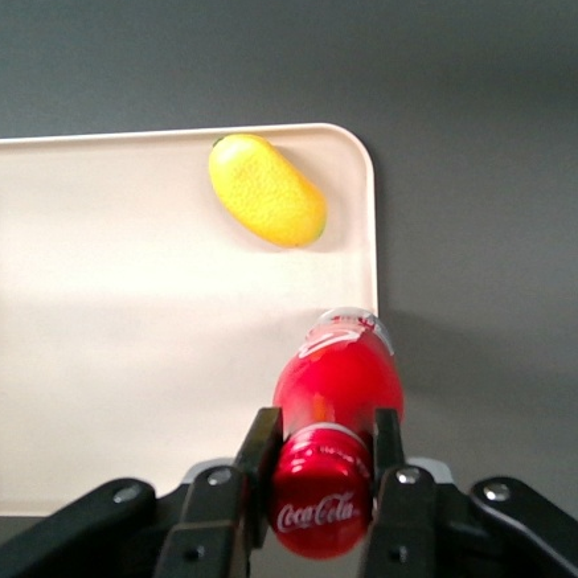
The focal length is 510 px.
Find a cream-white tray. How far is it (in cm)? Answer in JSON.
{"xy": [118, 327], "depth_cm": 35.9}
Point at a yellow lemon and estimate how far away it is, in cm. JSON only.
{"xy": [259, 187], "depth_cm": 30.0}
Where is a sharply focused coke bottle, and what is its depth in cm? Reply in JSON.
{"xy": [339, 378], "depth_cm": 17.4}
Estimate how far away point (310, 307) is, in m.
0.349
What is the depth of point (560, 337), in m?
0.340
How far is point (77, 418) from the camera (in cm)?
36.6
